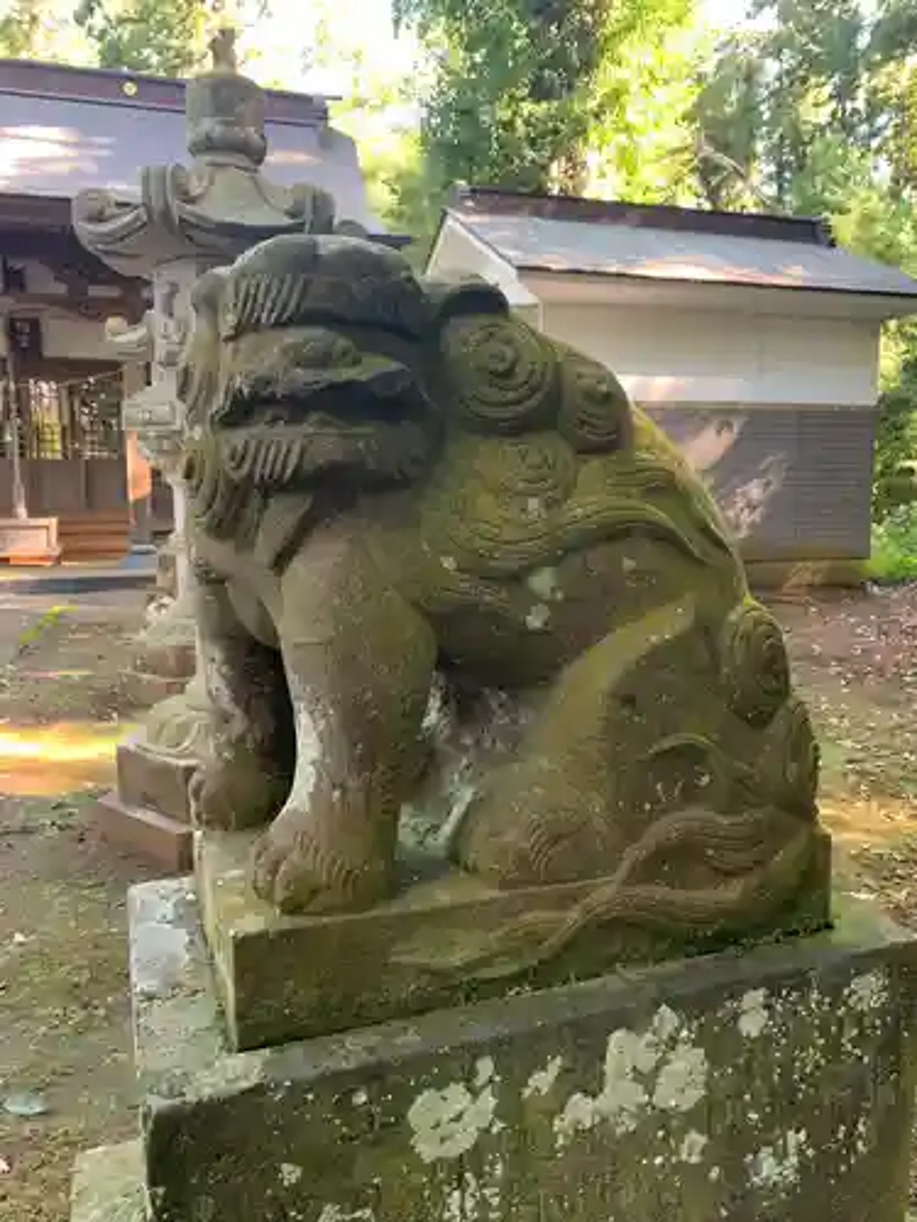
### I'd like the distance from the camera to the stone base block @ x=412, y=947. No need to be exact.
161cm

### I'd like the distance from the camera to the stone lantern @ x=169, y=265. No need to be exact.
438cm

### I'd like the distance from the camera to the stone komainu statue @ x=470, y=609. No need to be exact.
167cm

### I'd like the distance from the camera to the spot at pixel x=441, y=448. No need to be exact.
170cm

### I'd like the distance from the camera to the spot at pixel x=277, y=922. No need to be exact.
158cm

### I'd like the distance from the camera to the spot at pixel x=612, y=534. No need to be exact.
170cm

